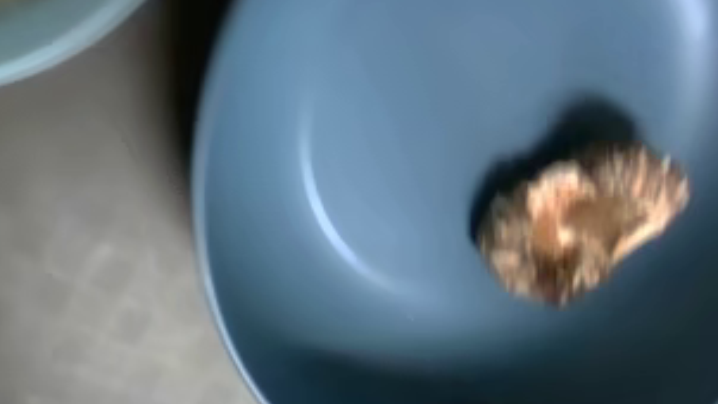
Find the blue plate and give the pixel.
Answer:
[562, 5]

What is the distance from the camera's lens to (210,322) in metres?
0.231

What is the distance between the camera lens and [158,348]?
0.227 metres

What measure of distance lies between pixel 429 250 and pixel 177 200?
0.083 metres

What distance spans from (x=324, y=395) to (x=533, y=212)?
0.083 m

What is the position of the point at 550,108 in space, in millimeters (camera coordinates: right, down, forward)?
(58, -29, 253)

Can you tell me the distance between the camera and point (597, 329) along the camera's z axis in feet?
0.881

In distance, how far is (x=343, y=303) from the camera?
0.792 feet

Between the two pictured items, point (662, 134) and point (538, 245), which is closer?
point (538, 245)

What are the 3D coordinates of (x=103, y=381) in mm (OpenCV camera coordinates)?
(-76, 54, 223)

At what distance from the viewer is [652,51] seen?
259 millimetres

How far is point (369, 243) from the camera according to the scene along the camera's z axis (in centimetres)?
24.3

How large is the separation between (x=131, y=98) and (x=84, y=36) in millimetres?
54

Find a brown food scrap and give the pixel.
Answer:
[583,219]

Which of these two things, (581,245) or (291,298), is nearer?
(291,298)

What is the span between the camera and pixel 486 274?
0.858 feet

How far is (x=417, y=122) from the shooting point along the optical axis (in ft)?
0.775

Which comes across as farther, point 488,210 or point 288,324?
point 488,210
